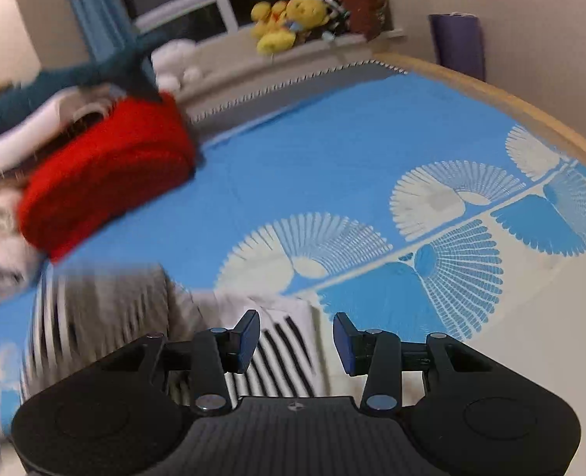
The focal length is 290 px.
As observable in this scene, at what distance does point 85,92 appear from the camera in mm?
601

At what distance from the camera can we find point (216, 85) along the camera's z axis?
973mm

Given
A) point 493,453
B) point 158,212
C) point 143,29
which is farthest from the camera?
point 143,29

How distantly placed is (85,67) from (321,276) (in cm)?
86.0

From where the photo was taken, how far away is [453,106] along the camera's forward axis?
60.0 centimetres

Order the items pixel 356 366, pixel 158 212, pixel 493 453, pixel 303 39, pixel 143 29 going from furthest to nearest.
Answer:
1. pixel 143 29
2. pixel 303 39
3. pixel 158 212
4. pixel 356 366
5. pixel 493 453

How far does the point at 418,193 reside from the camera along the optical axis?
438 mm

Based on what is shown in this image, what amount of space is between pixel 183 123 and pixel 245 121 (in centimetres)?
19.7

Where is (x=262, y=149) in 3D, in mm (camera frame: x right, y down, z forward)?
(-76, -218, 693)

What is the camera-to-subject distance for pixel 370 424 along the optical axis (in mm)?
49

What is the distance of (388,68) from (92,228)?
3.636 feet

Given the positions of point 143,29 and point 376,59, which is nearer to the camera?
point 376,59

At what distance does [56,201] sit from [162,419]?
30.61 inches

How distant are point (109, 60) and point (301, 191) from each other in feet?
2.178

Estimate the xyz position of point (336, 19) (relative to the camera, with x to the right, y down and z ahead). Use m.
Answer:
(0.173, -0.920, 0.953)

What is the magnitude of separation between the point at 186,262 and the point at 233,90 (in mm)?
792

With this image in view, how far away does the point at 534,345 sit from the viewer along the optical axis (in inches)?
8.71

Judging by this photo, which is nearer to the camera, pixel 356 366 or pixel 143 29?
pixel 356 366

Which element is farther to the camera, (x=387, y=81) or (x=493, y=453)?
(x=387, y=81)

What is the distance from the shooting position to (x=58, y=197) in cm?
54.9

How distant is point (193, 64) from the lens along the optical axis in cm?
94.8

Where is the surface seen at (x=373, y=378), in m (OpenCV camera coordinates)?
(0.020, 0.036, 0.066)

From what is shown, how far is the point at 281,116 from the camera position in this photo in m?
0.804
